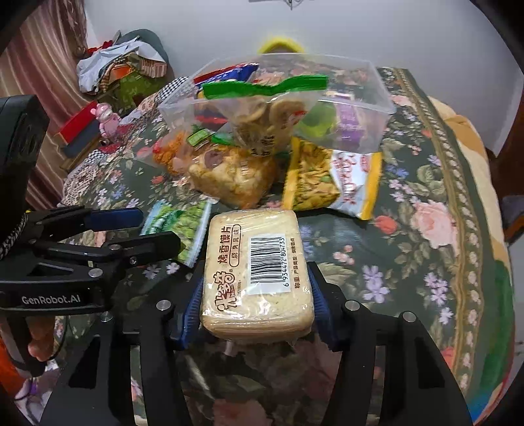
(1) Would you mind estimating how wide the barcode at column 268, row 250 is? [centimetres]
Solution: 1.9 centimetres
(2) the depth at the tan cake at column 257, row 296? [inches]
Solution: 3.4 inches
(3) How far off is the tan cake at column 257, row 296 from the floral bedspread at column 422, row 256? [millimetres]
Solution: 134 millimetres
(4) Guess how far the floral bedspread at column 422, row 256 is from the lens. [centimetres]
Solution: 11.7 centimetres
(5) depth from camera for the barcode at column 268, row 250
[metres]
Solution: 0.102 metres
